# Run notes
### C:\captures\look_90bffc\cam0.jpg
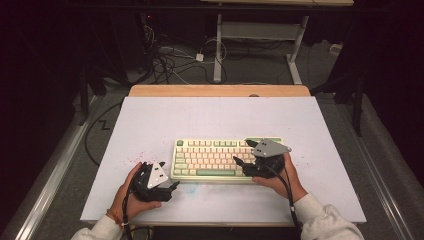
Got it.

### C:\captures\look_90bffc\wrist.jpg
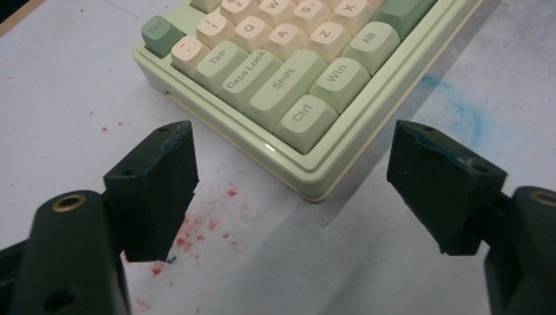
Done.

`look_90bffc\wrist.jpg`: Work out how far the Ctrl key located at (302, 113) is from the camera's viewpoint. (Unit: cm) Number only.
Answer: 11.6
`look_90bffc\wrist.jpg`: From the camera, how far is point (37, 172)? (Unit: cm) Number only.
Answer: 18.7
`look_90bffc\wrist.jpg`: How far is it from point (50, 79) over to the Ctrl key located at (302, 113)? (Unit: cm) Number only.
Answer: 23.6
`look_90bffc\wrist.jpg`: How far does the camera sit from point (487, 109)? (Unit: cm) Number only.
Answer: 12.5
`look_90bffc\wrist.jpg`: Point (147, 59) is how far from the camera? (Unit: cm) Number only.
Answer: 16.2
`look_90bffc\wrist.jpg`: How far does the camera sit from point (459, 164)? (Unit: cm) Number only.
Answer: 7.4
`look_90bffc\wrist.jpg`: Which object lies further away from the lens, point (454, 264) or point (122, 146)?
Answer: point (122, 146)
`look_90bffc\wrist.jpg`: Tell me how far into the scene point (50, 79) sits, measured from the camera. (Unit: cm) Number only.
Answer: 23.4
